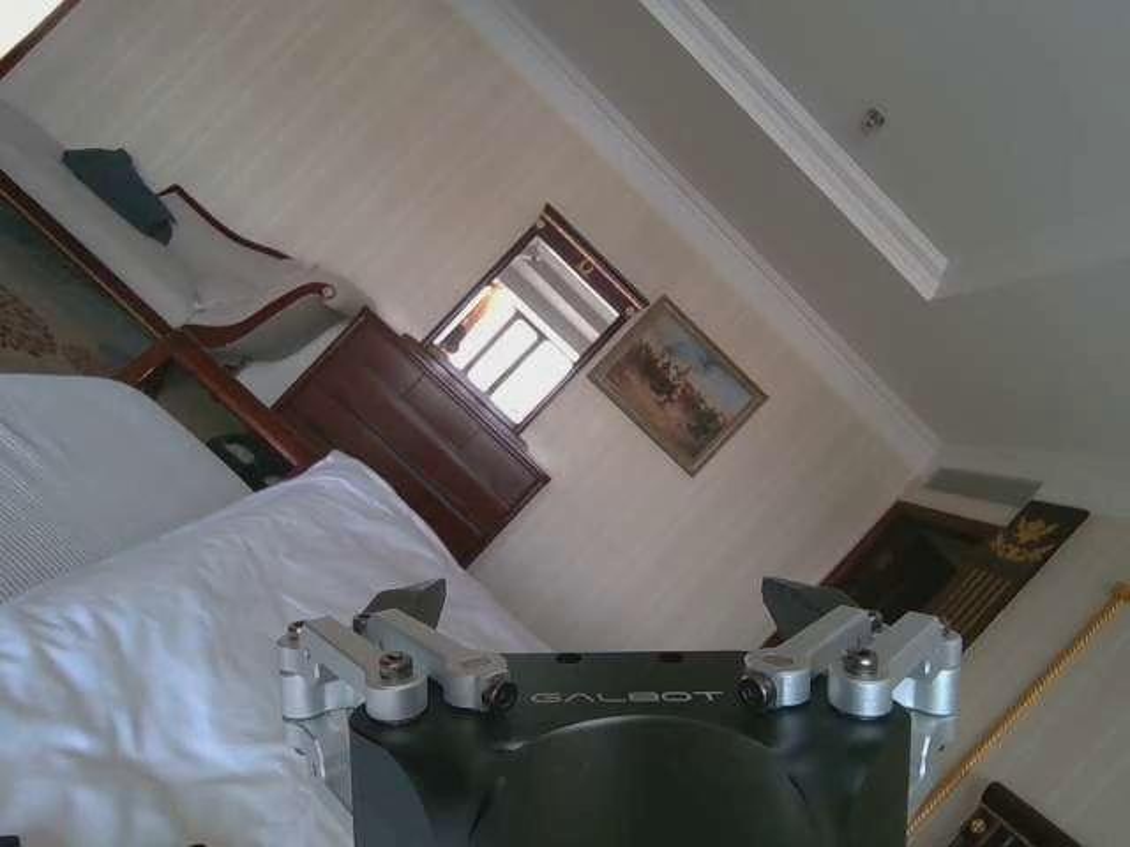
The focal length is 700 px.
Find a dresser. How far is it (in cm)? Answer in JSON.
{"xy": [410, 443], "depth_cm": 319.4}
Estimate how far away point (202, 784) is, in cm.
56.3
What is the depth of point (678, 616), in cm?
381.7
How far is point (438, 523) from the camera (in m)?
3.231
